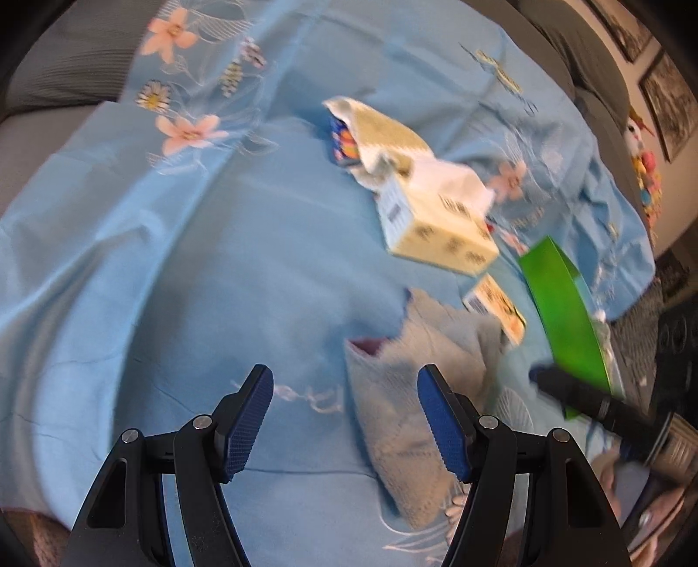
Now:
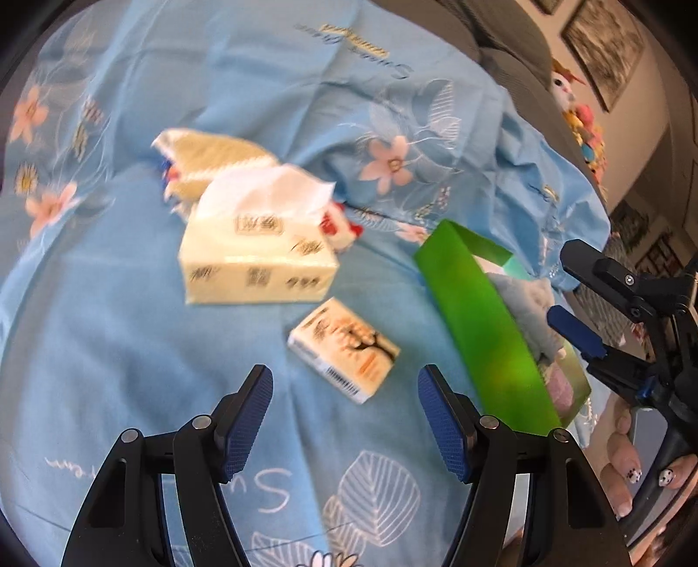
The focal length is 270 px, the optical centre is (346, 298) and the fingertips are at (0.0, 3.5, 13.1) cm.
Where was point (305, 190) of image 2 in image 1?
[478, 190]
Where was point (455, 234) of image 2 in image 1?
[554, 248]
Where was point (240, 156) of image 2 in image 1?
[411, 143]
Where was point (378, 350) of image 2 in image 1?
[517, 318]
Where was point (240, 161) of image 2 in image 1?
[412, 147]
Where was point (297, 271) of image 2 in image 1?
[477, 249]
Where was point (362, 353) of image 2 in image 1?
[511, 317]
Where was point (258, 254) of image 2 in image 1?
[460, 229]
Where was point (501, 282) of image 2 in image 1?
[580, 295]
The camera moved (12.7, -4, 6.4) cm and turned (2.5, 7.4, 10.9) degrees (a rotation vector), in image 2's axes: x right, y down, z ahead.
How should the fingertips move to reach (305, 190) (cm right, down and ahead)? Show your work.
In image 1: (478, 190)
Lens distortion: too large to triangulate
Depth ~ 22.2 cm
Right of the camera ~ -3.6 cm
Down from the camera ~ -9.5 cm
Offset = (right, down, depth) - fingertips = (-3.6, -9.5, 22.2) - (0.0, 3.5, 13.1) = (-3.6, -13.0, 9.1) cm
Between the fingers? no
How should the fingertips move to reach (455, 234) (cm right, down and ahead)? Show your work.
In image 1: (554, 248)
Lens distortion: too large to triangulate
Depth ~ 28.4 cm
Right of the camera ~ 12.5 cm
Down from the camera ~ -7.3 cm
Offset = (right, down, depth) - fingertips = (12.5, -7.3, 28.4) - (0.0, 3.5, 13.1) = (12.5, -10.8, 15.3) cm
Between the fingers? no
